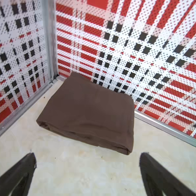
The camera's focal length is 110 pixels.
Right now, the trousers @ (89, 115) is 0.305 m from the gripper tips.
